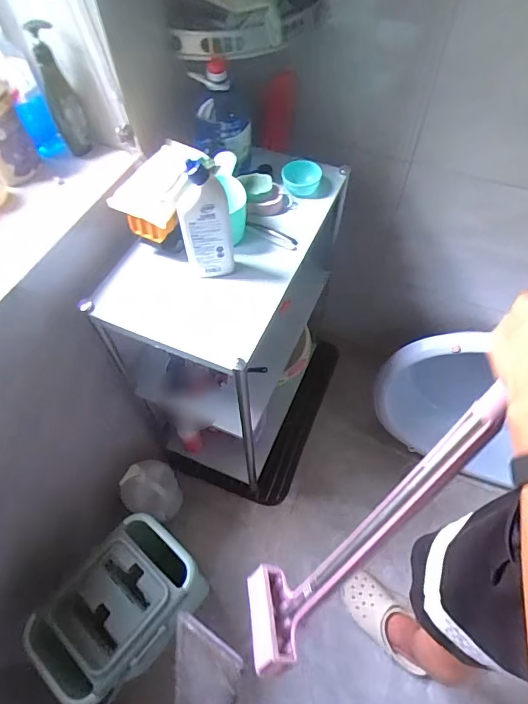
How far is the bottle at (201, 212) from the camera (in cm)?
79.8
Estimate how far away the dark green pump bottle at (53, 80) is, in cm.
84.9
